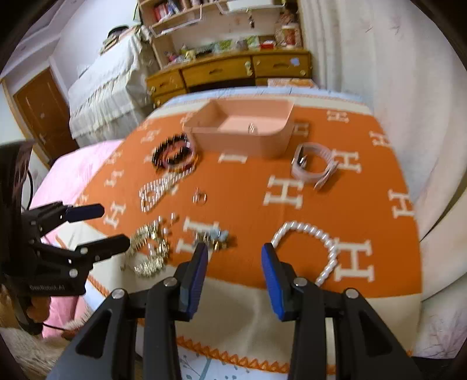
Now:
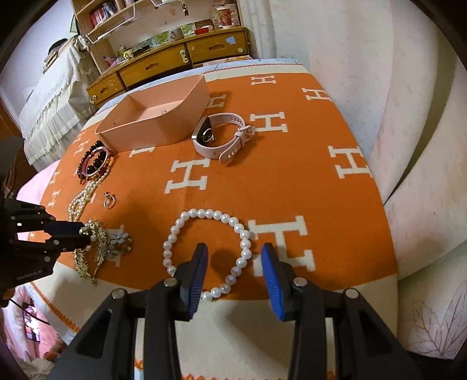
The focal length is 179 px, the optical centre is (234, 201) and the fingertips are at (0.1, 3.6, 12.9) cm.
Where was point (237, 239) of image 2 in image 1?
[326, 251]
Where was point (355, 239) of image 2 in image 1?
[399, 264]
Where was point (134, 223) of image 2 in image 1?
[231, 224]
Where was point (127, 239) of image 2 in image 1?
[226, 237]
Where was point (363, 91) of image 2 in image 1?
[418, 145]
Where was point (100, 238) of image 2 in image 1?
[193, 231]
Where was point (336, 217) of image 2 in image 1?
[389, 246]
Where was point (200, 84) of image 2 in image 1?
[291, 112]
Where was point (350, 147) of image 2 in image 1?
[403, 193]
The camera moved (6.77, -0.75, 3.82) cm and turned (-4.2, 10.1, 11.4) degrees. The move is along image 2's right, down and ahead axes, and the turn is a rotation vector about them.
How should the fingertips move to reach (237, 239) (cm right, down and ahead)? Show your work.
Match in image 1: (326, 251)
Lens distortion: too large to triangulate
Depth by eye ≈ 13.9 cm
Right of the camera = (x - centre x) × depth / focal length = (237 - 234) × 13.9 / 179 = 0.2 cm
Down from the camera = (y - centre y) × depth / focal length = (239 - 201) × 13.9 / 179 = 3.0 cm
Offset = (right, down, depth) - fingertips = (0.2, 3.0, 13.9) - (0.1, 3.6, 12.9) = (0.1, -0.6, 1.0) cm
If I closed now, would that point be between the fingertips? maybe
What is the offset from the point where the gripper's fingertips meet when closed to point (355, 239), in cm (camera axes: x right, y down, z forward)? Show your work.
Match in image 1: (399, 264)
Lens distortion: too large to triangulate
Depth by eye ≈ 12.0 cm
Right of the camera ≈ 9.9 cm
Down from the camera ≈ 3.1 cm
Offset = (right, down, depth) - fingertips = (9.9, 3.1, 12.0) - (0.1, 3.6, 12.9) = (9.8, -0.5, -0.9) cm
If I closed now, would that point be between the fingertips? no
